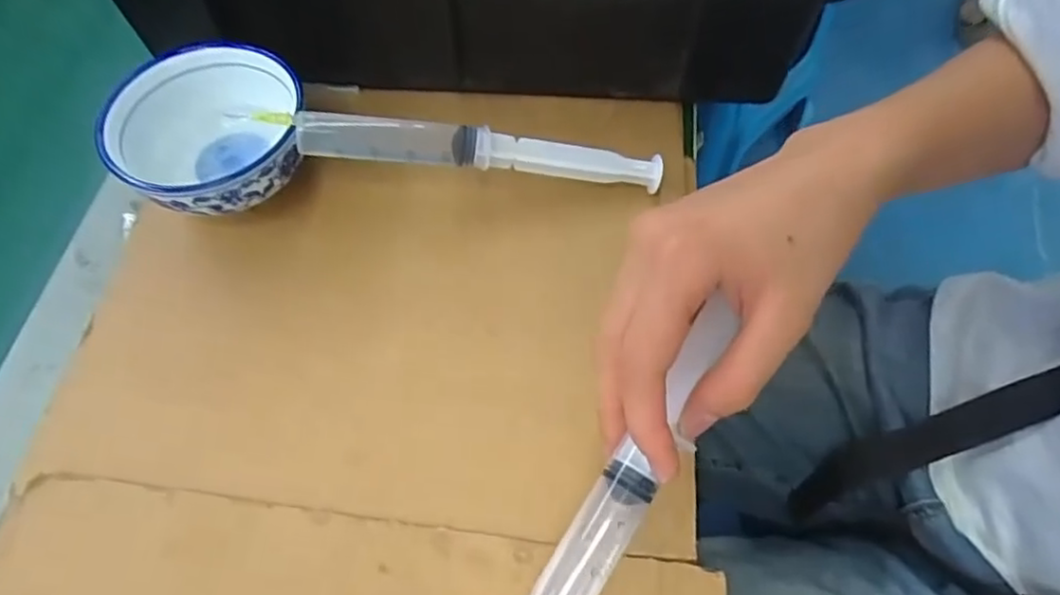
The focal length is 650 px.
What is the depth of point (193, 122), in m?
0.325
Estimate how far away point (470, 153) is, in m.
0.328
